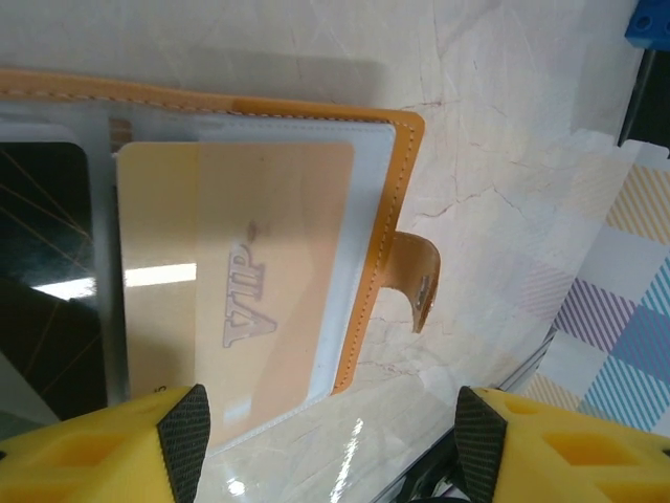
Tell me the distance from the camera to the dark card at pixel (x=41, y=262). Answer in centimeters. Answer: 6.7
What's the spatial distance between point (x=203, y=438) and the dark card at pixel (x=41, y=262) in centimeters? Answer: 4.9
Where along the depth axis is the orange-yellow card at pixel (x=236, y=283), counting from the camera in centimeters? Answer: 9.4
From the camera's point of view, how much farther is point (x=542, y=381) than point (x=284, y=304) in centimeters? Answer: 56.8
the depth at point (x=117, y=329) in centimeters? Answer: 8.2
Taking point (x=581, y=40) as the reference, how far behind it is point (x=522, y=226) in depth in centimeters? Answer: 6.7
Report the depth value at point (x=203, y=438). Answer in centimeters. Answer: 9.0
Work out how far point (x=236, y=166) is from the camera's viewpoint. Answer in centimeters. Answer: 8.1
